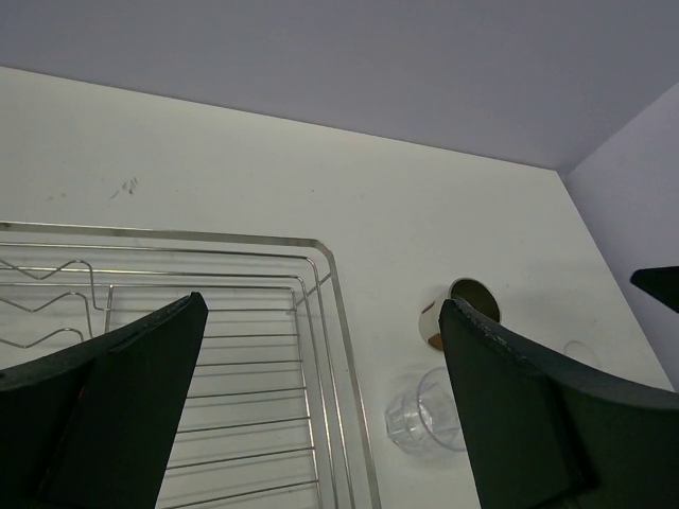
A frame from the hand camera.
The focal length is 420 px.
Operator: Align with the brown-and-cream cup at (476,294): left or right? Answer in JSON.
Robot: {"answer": "right"}
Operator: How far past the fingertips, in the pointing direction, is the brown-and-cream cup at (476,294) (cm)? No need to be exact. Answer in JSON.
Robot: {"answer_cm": 22}
